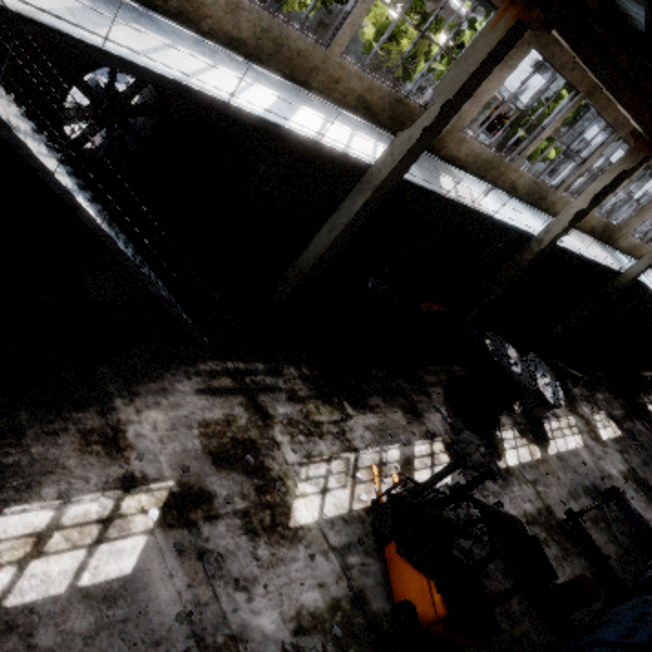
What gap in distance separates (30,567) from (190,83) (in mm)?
7343

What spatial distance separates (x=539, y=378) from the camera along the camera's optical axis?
20.4m

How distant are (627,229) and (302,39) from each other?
79.0ft

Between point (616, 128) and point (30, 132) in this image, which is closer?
point (30, 132)

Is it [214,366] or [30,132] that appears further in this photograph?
[214,366]

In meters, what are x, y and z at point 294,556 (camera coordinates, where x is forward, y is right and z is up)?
(9.37, -0.55, -3.84)

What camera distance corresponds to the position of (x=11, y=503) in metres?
6.89

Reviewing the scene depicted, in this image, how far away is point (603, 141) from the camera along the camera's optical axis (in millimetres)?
23188

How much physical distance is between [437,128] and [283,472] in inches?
288

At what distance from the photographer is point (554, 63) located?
17826 millimetres

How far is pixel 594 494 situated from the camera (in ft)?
63.7

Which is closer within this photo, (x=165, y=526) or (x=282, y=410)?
(x=165, y=526)

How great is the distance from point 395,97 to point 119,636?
13602 millimetres

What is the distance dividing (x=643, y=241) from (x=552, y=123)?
17422mm

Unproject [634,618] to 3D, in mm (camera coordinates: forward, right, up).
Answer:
(12338, 6301, -6101)

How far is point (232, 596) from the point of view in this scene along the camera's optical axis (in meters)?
8.06

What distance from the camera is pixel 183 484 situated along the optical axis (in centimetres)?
889

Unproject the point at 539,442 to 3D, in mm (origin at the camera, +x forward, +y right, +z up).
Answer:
(19462, 6762, -3879)

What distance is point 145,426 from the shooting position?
30.3 ft

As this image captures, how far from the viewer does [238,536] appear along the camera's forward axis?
8890 mm

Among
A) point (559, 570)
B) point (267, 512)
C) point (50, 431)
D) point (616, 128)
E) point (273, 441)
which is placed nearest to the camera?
point (50, 431)

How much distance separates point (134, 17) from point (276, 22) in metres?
3.32

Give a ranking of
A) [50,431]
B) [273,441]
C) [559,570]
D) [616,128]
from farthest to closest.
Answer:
[616,128] → [559,570] → [273,441] → [50,431]
